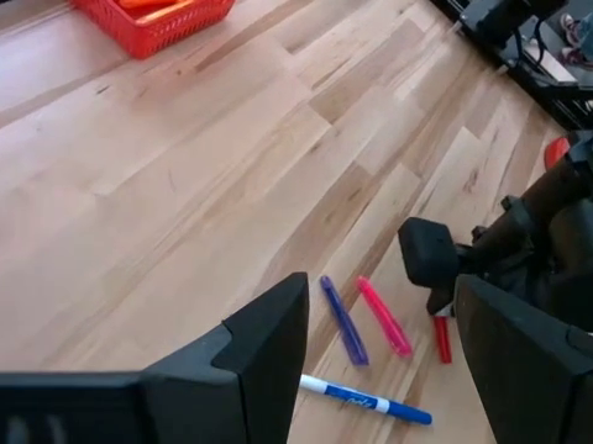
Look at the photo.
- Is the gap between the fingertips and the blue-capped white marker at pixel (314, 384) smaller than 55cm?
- Yes
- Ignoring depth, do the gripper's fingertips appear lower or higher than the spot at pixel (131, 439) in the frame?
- Higher
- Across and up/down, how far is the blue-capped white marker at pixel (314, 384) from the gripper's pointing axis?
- 4.3cm to the left; 18.0cm down
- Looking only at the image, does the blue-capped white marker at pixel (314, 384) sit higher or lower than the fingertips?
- Lower
